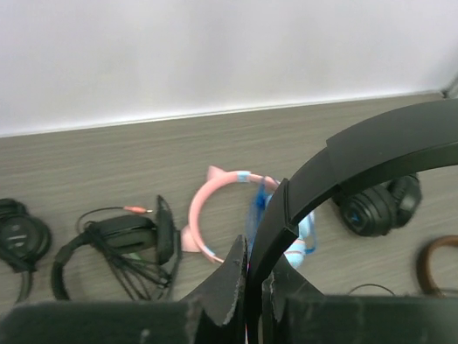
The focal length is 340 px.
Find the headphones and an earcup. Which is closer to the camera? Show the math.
Headphones: pixel (120, 236), depth ≈ 48.3 cm
Earcup: pixel (368, 213), depth ≈ 57.0 cm
Depths: 48.3 < 57.0
Closer to the camera: headphones
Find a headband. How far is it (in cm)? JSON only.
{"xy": [407, 140], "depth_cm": 7.4}
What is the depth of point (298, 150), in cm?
70.4
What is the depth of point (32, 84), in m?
0.529
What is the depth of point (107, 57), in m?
0.527
